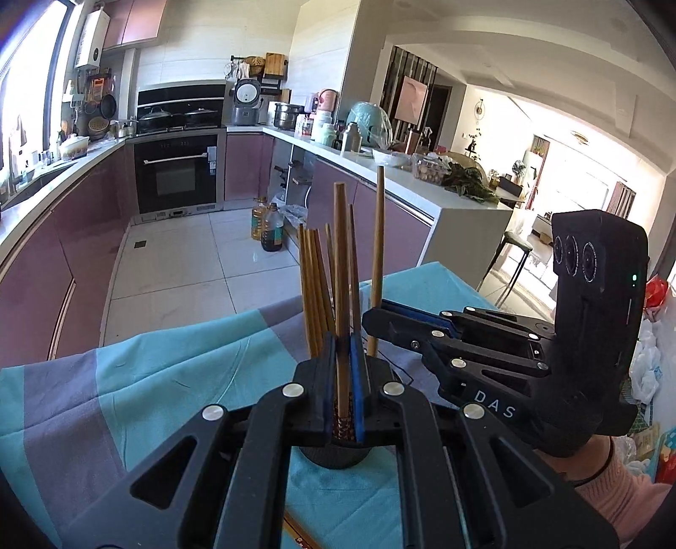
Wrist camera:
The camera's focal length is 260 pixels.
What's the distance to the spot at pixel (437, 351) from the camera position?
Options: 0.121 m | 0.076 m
0.121 m
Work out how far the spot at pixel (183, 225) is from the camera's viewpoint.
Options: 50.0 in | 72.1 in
72.1 in
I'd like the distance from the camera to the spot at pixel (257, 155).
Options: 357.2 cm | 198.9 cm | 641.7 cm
198.9 cm
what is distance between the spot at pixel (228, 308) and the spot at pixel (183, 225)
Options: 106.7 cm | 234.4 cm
106.7 cm
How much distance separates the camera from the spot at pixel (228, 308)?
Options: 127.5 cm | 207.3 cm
127.5 cm
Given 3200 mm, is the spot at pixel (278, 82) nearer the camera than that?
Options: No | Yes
Yes
